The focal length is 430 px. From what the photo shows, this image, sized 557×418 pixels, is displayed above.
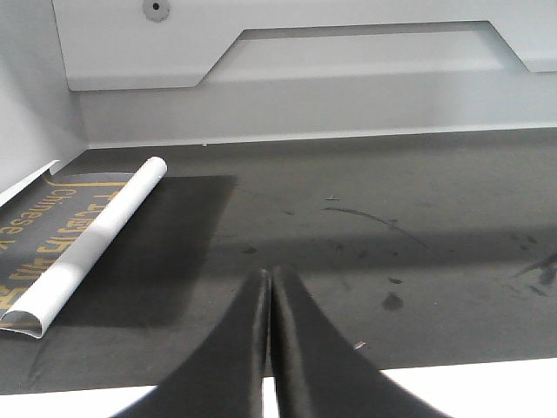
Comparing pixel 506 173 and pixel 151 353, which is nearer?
pixel 151 353

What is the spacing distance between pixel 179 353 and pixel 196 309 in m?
0.056

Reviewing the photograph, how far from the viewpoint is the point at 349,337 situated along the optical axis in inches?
13.91

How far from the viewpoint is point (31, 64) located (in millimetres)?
761

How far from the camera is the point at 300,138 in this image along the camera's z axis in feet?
3.277

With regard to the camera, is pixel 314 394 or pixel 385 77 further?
pixel 385 77

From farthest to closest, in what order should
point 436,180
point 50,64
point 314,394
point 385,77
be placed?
point 385,77
point 50,64
point 436,180
point 314,394

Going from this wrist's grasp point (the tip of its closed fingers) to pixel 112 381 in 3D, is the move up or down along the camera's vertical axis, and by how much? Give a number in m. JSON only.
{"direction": "down", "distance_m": 0.112}

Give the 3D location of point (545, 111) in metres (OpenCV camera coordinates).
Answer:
(0.648, -0.184, 1.010)

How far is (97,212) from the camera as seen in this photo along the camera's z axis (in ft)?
2.052

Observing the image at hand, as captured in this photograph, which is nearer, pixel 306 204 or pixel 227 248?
pixel 227 248

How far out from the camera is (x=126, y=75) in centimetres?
91.0

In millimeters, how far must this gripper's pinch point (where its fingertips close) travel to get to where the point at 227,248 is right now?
389

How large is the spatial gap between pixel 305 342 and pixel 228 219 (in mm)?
510

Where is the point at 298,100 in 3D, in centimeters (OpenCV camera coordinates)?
(6.8, -20.1, 96.8)

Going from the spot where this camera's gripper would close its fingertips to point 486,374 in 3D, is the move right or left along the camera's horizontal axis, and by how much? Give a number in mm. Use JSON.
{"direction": "right", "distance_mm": 143}

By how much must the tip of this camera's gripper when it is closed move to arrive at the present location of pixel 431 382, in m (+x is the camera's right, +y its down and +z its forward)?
(0.105, 0.094, 0.157)

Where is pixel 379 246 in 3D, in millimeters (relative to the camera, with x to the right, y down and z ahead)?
(129, 65, 498)

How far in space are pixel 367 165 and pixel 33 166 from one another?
0.587m

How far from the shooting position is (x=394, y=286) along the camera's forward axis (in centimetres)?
41.8

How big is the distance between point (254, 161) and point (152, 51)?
318 mm

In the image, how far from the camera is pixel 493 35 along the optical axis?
93.1cm

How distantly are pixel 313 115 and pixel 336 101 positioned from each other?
0.059 metres

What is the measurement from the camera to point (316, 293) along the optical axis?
412 millimetres

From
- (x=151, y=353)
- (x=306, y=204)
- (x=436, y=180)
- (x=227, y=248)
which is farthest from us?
(x=436, y=180)

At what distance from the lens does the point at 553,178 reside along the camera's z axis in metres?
0.692

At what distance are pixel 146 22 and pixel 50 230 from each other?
494 millimetres
